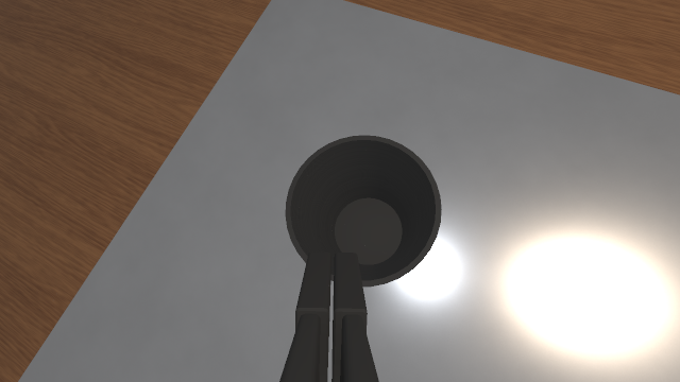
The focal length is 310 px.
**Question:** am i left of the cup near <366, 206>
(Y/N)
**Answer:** Y

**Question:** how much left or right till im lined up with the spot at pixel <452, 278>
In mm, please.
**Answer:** 87 mm right

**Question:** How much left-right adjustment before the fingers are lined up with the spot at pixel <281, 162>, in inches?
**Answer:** 1.9 in left

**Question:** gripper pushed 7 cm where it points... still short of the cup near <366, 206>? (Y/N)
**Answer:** Y

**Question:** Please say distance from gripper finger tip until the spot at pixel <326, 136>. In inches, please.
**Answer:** 7.6 in

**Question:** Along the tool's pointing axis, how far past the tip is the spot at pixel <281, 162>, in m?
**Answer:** 0.183 m

